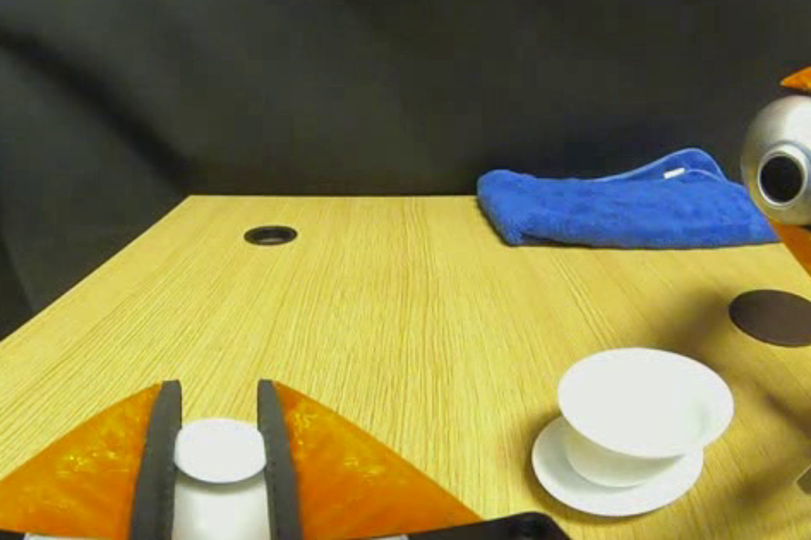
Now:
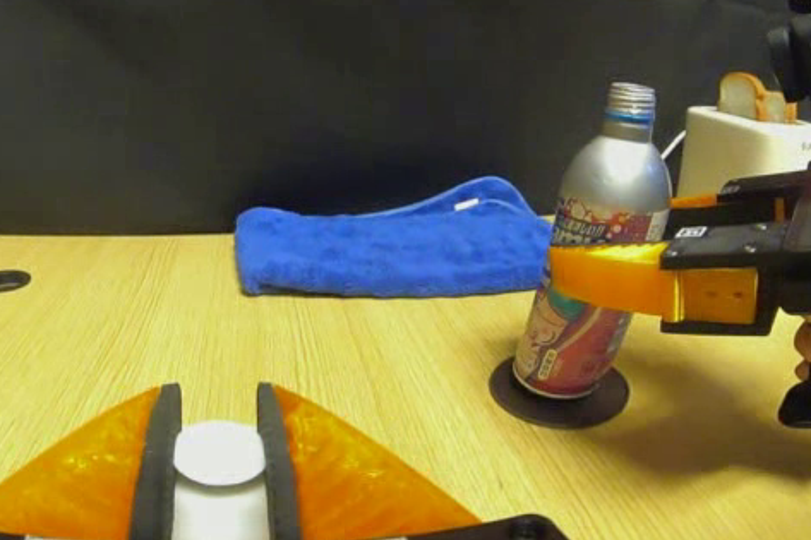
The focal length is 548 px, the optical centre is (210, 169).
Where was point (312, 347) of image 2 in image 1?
[583, 289]
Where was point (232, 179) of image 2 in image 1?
[478, 144]
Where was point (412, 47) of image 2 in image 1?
[635, 26]
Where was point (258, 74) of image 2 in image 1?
[506, 47]
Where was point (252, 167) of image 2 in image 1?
[498, 133]
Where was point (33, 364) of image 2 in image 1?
[342, 307]
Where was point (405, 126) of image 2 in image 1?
[629, 99]
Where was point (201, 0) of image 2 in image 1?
out of view
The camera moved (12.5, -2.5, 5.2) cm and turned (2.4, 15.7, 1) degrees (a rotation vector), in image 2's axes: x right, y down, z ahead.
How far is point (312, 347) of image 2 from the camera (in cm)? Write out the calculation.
In image 1: (583, 289)
Lens distortion: too large to triangulate
Depth by eye ≈ 38.9 cm
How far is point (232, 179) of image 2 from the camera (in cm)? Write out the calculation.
In image 1: (478, 144)
Lens distortion: too large to triangulate
Depth by eye ≈ 63.7 cm
